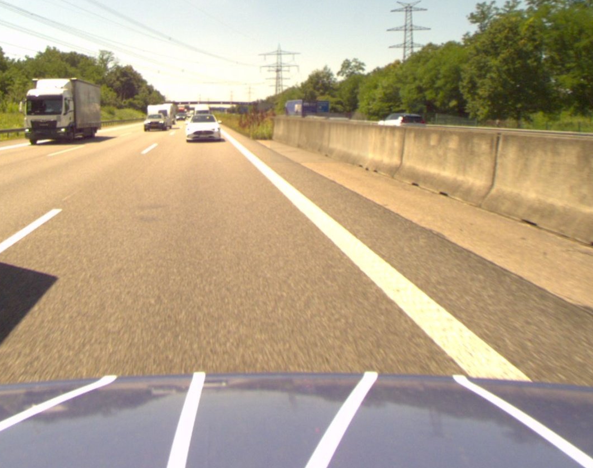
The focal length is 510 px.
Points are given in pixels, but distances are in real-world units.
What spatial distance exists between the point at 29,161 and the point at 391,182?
42.0 ft

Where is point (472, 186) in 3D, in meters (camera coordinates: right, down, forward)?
(2.77, -0.85, 9.02)

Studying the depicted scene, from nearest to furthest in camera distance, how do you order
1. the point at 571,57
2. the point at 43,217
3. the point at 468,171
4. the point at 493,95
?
the point at 43,217
the point at 468,171
the point at 493,95
the point at 571,57

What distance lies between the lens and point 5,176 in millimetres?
12799

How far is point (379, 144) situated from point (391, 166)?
1.09 m

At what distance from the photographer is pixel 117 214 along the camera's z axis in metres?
8.13

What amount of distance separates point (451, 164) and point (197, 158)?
9861mm

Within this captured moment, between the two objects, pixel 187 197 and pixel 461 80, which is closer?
pixel 187 197

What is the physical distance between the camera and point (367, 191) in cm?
1076

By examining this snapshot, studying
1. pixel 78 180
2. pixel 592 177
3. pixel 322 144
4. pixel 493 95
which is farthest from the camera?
pixel 493 95

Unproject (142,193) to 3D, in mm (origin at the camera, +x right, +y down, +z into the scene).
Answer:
(-3186, -784, 10111)

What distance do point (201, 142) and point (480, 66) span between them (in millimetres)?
45902

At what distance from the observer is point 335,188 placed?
35.1 ft

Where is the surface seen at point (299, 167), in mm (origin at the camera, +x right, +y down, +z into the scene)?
(12, -1840, 14281)

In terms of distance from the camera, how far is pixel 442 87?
74.8m

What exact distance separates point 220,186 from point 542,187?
623 cm

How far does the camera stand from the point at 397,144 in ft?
39.3

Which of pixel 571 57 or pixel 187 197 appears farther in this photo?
pixel 571 57

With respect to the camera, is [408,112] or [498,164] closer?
[498,164]

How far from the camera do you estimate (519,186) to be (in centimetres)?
772

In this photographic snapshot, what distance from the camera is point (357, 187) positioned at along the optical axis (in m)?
11.0

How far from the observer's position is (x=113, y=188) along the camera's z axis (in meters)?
10.8

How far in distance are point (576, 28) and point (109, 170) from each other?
71.5 metres
